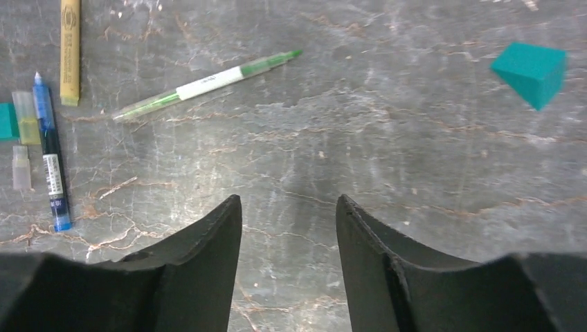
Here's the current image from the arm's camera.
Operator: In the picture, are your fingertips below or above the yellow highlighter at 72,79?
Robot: Below
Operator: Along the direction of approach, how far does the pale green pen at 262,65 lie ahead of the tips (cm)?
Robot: About 11.7 centimeters
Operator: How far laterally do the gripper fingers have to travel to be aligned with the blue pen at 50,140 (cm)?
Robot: Left: 17.8 centimeters
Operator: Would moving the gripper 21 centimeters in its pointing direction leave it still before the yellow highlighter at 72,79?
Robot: No
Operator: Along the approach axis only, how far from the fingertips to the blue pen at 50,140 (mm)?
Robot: About 73 millimeters
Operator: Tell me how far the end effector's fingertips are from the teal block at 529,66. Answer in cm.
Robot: About 18.9 centimeters
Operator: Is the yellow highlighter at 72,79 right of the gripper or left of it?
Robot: Left
